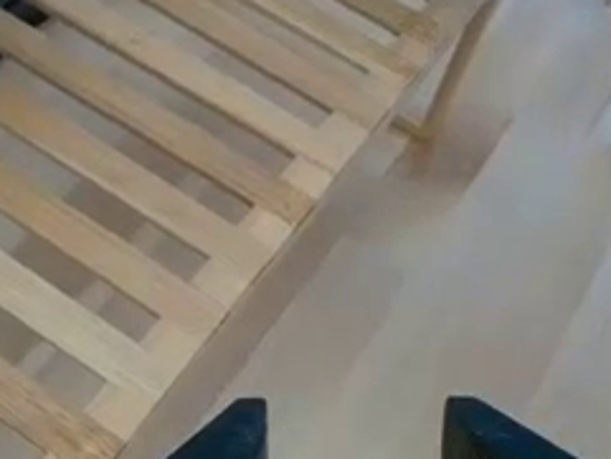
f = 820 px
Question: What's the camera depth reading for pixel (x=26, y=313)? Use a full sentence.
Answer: From the lens, pixel (x=26, y=313) is about 24.7 centimeters away.

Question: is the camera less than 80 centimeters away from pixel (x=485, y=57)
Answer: yep

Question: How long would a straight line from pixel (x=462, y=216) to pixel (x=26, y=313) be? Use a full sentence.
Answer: A straight line from pixel (x=462, y=216) to pixel (x=26, y=313) would be 32.8 centimeters long.

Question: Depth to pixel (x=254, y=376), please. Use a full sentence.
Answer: Measured from the camera, pixel (x=254, y=376) is 43.3 centimeters away.

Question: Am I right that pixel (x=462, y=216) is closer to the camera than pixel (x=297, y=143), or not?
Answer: nope

